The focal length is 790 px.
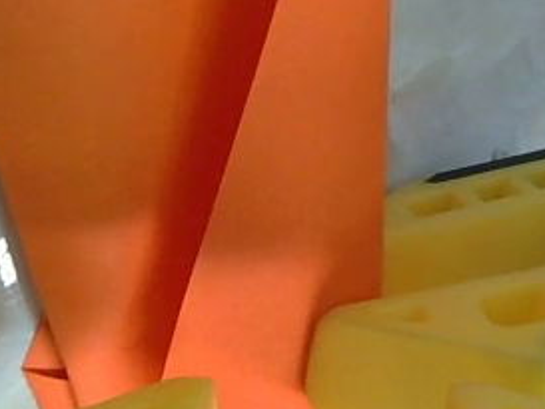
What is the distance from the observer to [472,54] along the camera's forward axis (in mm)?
167

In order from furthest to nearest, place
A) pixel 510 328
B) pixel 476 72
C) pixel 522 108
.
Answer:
1. pixel 522 108
2. pixel 476 72
3. pixel 510 328

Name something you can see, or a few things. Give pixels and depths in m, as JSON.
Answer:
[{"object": "paper plane", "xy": [200, 102], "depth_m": 0.110}]

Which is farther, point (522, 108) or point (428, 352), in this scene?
point (522, 108)

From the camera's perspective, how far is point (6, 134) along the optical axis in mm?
91

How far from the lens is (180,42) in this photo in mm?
104

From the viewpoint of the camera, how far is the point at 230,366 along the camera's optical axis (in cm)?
11.2

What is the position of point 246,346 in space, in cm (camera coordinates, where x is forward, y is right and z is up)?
(11.2, -0.3, -1.9)

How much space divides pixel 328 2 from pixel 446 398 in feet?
0.171

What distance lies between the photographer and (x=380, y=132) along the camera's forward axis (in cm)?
11.3

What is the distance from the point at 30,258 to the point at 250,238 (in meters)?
0.028

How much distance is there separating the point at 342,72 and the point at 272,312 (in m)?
0.035

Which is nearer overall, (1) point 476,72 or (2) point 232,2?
(2) point 232,2

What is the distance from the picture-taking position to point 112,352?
113 mm

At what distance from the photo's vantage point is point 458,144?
0.175 meters

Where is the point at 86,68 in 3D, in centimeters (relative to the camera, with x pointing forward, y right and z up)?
(9.5, -2.2, 1.6)

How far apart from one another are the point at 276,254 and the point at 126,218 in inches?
0.82

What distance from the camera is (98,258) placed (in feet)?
0.347
